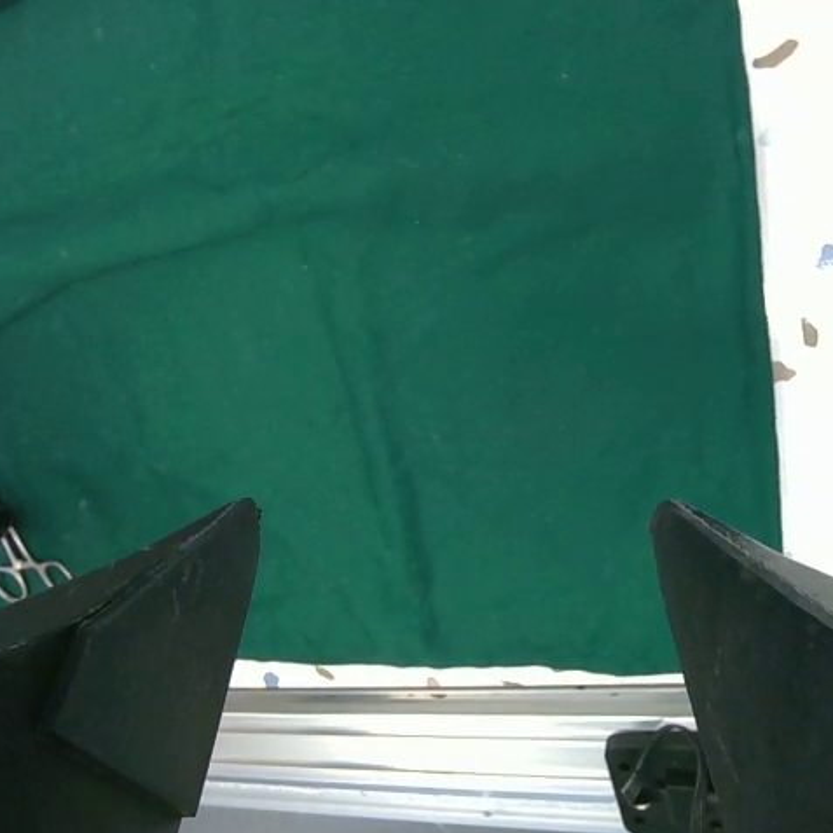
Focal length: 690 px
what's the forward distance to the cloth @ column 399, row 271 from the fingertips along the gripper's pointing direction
Along the gripper's pointing direction, the cloth @ column 399, row 271 lies ahead of the fingertips by 15.6 cm.

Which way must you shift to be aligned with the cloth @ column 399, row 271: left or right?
To reach the cloth @ column 399, row 271, the hand has to go left.

